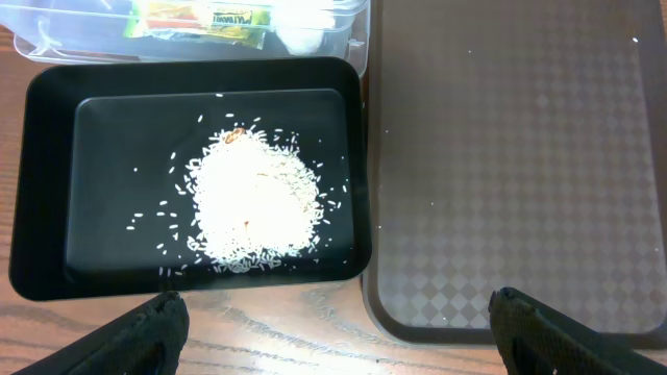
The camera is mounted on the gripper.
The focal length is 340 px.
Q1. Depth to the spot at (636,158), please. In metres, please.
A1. around 0.330 metres

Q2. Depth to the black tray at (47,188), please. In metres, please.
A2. around 0.276 metres

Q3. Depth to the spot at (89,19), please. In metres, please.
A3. around 0.301 metres

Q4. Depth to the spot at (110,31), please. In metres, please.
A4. around 0.307 metres

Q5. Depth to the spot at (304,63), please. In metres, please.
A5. around 0.296 metres

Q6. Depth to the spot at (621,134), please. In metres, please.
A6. around 0.334 metres

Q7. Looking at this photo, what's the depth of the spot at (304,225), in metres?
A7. around 0.301 metres

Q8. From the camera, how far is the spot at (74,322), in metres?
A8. around 0.280 metres

